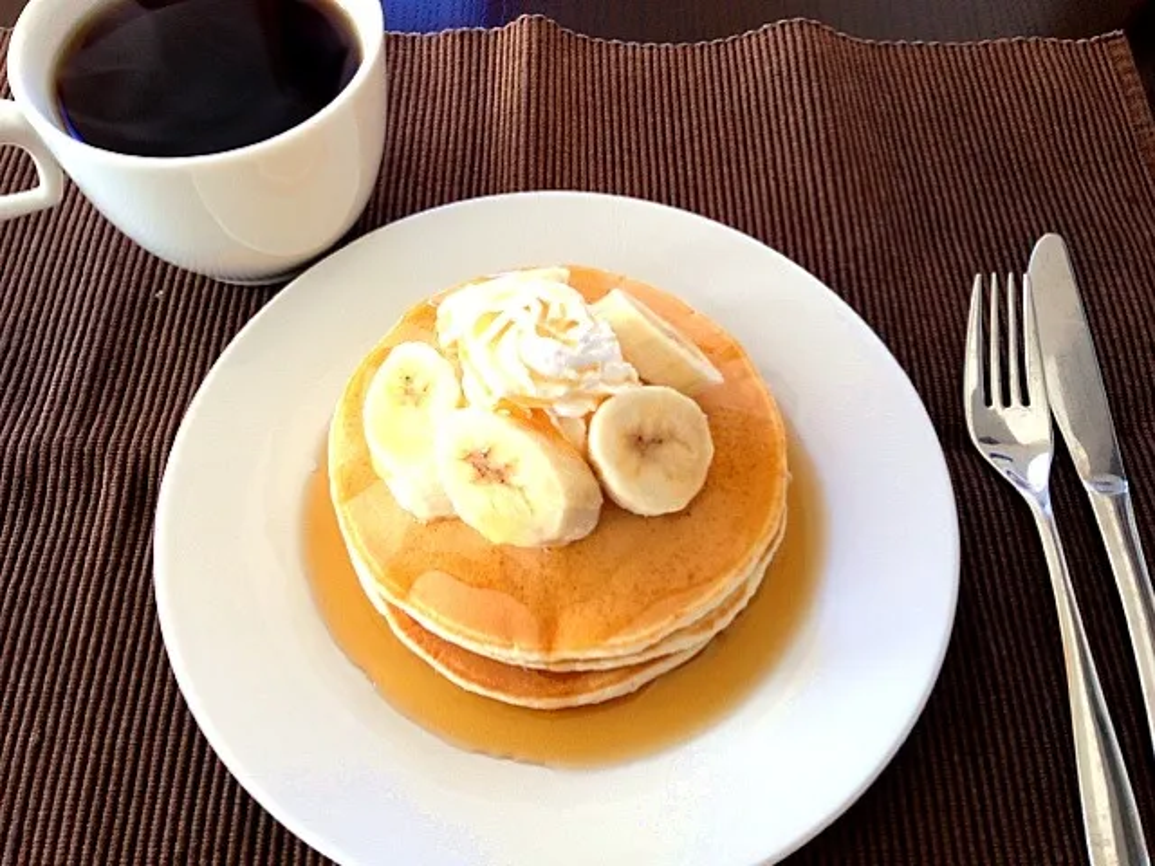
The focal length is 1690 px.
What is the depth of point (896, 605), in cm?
43.4
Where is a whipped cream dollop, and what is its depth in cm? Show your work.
Position in the image: (531, 343)
Endpoints: (437, 307), (637, 383)
Size in pixels = sqrt((637 - 437)**2 + (383 - 307)**2) = 214 px
True size ~ 5.5 cm
Depth = focal length * true size / size in pixels = 1690 * 5.5 / 214 = 43.4 cm
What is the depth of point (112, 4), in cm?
50.4
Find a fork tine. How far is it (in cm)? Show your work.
Position in the image: (973, 352)
Endpoints: (968, 414), (977, 275)
Size in pixels = sqrt((977 - 968)**2 + (414 - 275)**2) = 139 px
True size ~ 4.1 cm
Depth = focal length * true size / size in pixels = 1690 * 4.1 / 139 = 49.8 cm
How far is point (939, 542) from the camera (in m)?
0.44
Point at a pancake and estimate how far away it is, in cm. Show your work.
Position in the image: (589, 571)
Endpoints: (358, 567), (784, 488)
Size in pixels = sqrt((784 - 358)**2 + (567 - 488)**2) = 433 px
True size ~ 11.0 cm
Depth = focal length * true size / size in pixels = 1690 * 11.0 / 433 = 42.9 cm
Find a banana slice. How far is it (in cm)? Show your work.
Position in the image: (410, 426)
Endpoints: (408, 343), (417, 518)
Size in pixels = sqrt((417 - 408)**2 + (518 - 343)**2) = 175 px
True size ~ 4.6 cm
Depth = focal length * true size / size in pixels = 1690 * 4.6 / 175 = 44.4 cm
